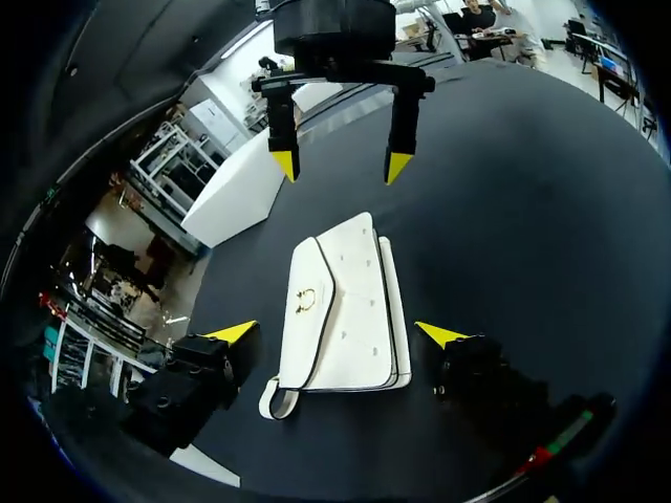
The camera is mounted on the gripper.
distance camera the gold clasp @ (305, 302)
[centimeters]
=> The camera is 24.9 centimeters from the gold clasp @ (305, 302).
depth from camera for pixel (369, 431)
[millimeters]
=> Around 174 millimeters.
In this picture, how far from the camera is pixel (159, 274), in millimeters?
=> Close to 3355 millimeters.
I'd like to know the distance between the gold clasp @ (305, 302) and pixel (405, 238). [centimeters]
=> roughly 16.0 centimeters
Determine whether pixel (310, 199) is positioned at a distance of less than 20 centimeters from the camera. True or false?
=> false
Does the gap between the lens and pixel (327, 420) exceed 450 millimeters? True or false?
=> false
